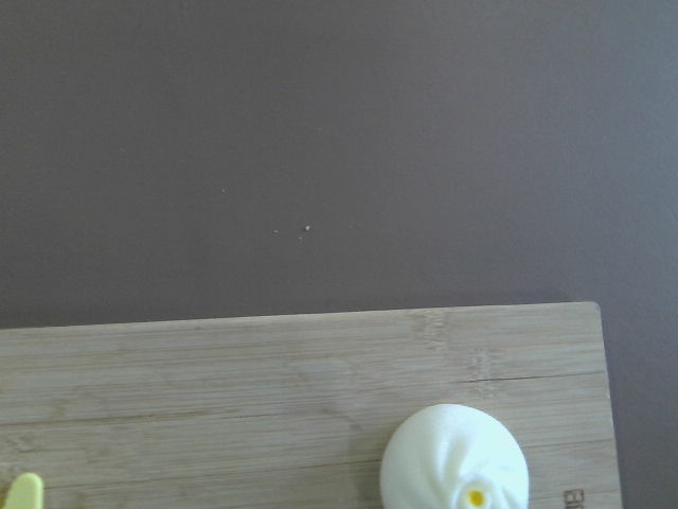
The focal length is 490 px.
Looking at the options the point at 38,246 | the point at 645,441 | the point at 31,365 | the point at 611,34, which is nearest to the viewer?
the point at 31,365

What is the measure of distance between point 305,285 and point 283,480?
0.086 metres

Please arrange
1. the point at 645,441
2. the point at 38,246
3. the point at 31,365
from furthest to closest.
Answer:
1. the point at 645,441
2. the point at 38,246
3. the point at 31,365

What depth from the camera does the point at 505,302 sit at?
9.85 inches

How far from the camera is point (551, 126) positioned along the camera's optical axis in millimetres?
270

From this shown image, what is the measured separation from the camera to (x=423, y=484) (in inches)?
7.24

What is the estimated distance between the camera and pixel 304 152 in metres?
0.248

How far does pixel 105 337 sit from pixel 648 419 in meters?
0.264

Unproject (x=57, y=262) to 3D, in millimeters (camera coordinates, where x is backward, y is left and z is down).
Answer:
(-224, 128, 2)

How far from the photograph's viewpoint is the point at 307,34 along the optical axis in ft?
0.848

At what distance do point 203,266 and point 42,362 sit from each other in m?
0.076

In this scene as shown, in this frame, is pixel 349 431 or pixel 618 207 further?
pixel 618 207

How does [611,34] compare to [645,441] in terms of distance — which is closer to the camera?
[645,441]

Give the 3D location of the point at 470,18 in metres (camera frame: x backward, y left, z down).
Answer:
(-0.274, -0.073, -0.133)

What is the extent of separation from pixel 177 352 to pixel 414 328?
0.342 ft

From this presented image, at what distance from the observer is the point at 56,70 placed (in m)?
0.237

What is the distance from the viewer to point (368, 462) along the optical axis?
8.34 inches

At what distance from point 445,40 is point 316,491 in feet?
0.772

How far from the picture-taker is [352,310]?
0.784ft

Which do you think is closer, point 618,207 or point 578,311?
point 578,311

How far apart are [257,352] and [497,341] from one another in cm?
11.0

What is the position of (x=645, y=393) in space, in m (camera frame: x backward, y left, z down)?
(-0.253, -0.158, 0.070)

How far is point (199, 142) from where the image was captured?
241 millimetres
